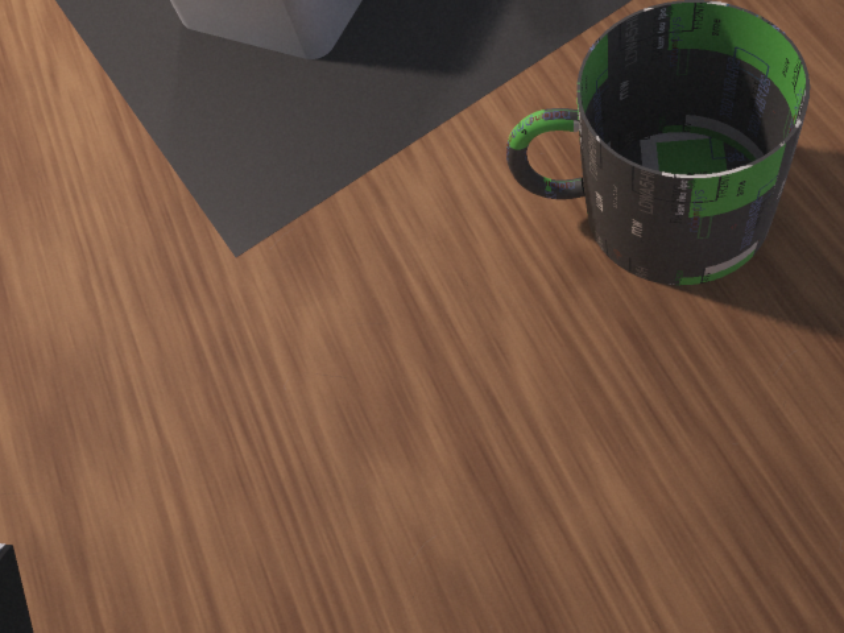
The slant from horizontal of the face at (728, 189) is 90°.
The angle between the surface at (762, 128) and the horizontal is 88°.
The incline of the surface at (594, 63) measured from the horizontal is 89°.
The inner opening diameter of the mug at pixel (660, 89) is 9.5 cm.
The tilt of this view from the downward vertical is 29°.
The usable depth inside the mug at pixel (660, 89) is 9.1 cm.
